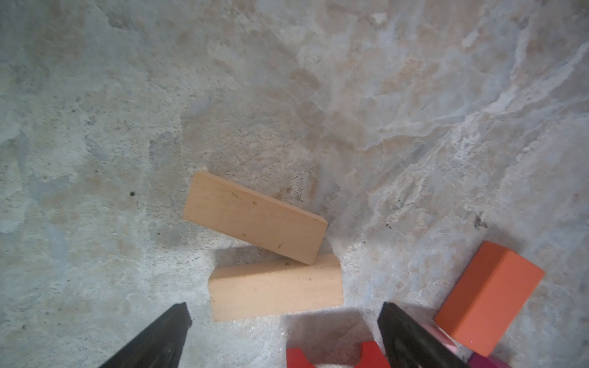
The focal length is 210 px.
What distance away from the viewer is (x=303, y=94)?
0.12 metres

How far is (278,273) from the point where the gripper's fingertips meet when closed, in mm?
24

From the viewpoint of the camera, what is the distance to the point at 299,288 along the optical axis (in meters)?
0.12

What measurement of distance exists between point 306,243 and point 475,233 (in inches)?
4.31

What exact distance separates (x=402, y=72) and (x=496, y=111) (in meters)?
0.06

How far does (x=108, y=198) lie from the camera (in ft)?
0.39

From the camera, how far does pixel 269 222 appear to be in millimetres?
110

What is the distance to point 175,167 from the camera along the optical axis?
117mm

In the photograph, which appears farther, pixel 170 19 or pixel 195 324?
pixel 195 324

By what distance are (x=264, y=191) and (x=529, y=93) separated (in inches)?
6.42

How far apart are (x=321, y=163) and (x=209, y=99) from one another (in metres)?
0.07

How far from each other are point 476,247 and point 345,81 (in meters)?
0.13

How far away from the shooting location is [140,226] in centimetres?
12.1

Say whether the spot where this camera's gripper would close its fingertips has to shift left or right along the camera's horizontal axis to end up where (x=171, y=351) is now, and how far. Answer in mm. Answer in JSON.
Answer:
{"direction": "left", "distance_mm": 44}

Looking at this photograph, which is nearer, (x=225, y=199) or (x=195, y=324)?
(x=225, y=199)

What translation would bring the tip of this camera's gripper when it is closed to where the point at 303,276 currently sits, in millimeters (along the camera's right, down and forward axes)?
(10, -8, 21)

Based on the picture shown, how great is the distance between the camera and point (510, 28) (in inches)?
4.52

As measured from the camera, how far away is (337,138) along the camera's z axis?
0.12 metres

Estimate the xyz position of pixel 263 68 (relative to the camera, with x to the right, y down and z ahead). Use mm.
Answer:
(-12, -64, 112)

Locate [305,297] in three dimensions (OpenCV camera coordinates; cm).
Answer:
(1.1, 5.4, 11.6)

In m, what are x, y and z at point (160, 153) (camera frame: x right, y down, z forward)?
(-0.071, -0.022, 0.116)

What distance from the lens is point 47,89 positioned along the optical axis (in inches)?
4.30

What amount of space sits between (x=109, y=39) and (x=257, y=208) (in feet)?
0.37

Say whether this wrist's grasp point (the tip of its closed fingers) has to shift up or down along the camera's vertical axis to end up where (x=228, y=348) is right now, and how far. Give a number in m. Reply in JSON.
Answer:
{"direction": "down", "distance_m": 0.042}
